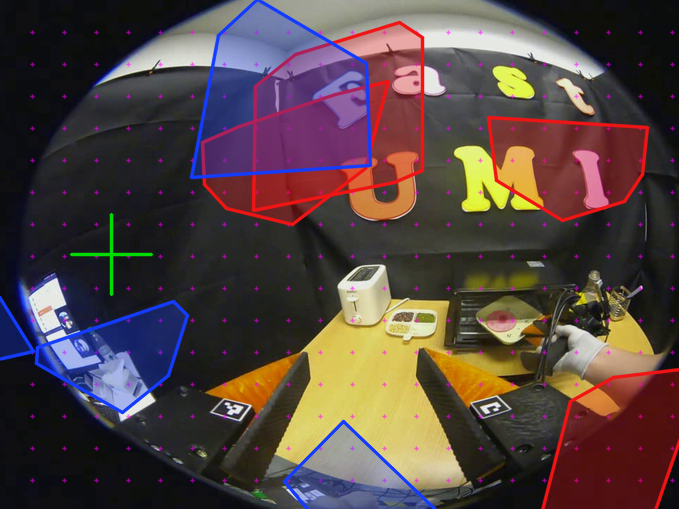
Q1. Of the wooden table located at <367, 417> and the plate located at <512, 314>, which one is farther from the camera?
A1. The plate.

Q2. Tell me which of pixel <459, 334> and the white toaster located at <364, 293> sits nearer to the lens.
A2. Pixel <459, 334>.

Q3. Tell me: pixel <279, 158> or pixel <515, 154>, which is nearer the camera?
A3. Pixel <515, 154>.

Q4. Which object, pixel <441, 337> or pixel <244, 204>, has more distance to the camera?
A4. Pixel <244, 204>.

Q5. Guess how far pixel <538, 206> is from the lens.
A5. 57.0 centimetres.

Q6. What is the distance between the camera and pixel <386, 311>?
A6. 71.8 centimetres.

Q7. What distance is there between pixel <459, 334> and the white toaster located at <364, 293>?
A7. 29.0 centimetres.

